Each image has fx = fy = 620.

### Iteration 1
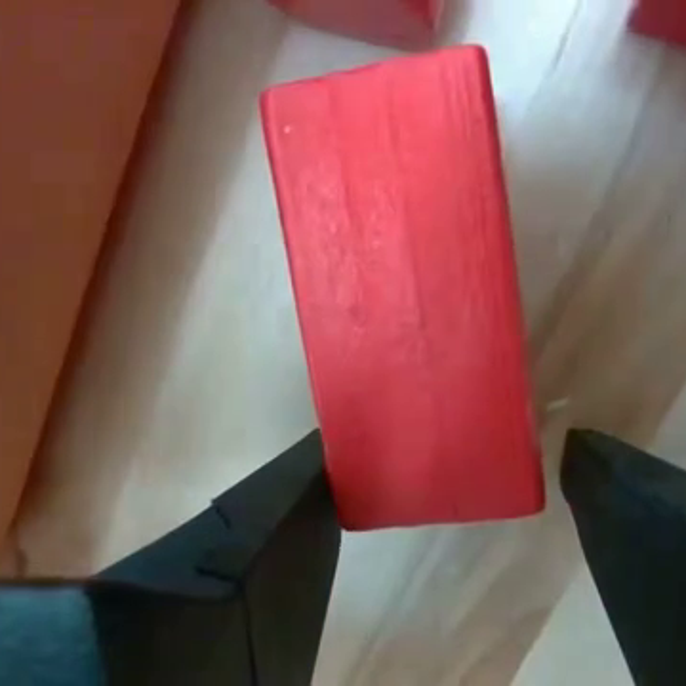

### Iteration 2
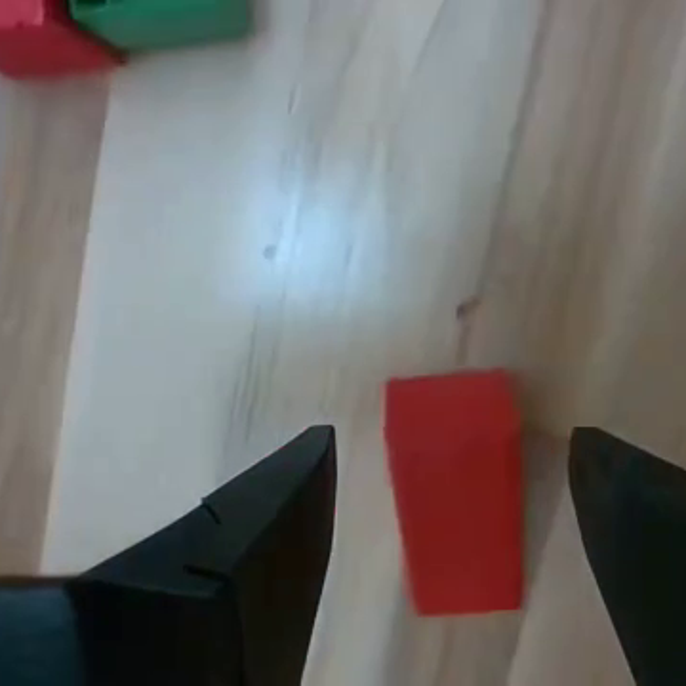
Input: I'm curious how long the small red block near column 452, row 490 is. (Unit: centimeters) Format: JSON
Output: {"estimate_cm": 6.1}
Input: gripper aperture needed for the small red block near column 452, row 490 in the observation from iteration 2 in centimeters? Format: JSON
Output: {"estimate_cm": 2.8}
